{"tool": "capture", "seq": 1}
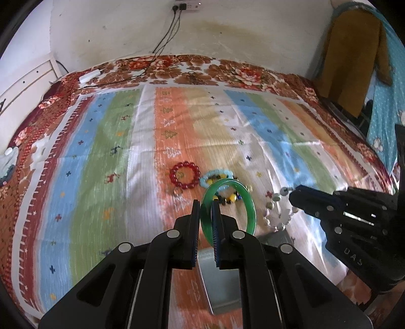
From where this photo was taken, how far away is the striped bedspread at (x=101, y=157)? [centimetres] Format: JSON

{"estimate_cm": 32}

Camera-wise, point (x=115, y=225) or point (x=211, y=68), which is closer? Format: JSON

{"estimate": "point (x=115, y=225)"}

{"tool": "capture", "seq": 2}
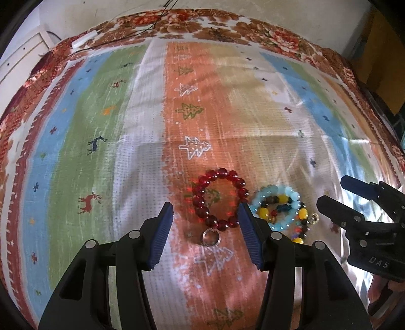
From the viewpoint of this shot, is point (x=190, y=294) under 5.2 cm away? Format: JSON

{"estimate": false}

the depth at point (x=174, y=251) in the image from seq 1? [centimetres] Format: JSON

{"estimate_cm": 7}

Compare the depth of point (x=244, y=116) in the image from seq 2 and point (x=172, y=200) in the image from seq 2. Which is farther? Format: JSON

{"estimate": "point (x=244, y=116) in the image from seq 2"}

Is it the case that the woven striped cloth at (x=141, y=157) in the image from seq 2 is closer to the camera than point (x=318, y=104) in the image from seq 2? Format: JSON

{"estimate": true}

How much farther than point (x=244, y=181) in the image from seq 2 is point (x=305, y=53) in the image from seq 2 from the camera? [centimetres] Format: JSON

{"estimate_cm": 33}

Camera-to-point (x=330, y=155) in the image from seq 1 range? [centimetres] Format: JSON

{"estimate_cm": 49}

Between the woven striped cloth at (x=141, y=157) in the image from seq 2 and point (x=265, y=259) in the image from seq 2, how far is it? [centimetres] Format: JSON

{"estimate_cm": 17}

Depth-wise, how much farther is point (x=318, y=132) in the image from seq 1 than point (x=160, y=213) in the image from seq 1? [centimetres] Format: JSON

{"estimate_cm": 34}

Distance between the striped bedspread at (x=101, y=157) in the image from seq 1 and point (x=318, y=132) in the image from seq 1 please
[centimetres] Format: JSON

{"estimate_cm": 86}

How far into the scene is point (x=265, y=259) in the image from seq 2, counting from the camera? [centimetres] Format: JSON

{"estimate_cm": 6}

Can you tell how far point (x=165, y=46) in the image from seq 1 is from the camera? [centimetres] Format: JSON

{"estimate_cm": 74}

